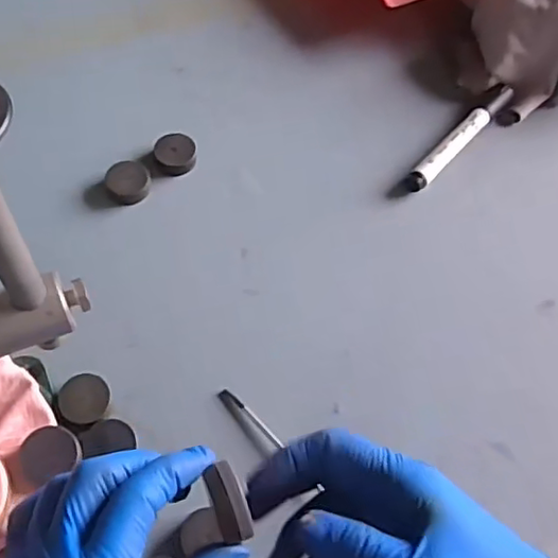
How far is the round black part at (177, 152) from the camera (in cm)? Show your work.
Edge pixels: (152, 154), (196, 154)
Physical size across the line of sight ≈ 3.4 cm
Apparent size = 196 - 152 = 44 px
Focal length ≈ 650 px
Depth = focal length × physical size / apparent size = 650 × 3.4 / 44 = 50.2 cm
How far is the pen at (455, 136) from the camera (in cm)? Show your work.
Edge pixels: (407, 189), (509, 87)
Physical size across the line of sight ≈ 11.8 cm
Apparent size = √((509 - 407)² + (189 - 87)²) = 144 px
Depth = focal length × physical size / apparent size = 650 × 11.8 / 144 = 53.3 cm
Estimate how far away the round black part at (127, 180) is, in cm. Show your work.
Edge pixels: (103, 182), (151, 182)
Physical size across the line of sight ≈ 3.7 cm
Apparent size = 151 - 103 = 48 px
Depth = focal length × physical size / apparent size = 650 × 3.7 / 48 = 50.1 cm
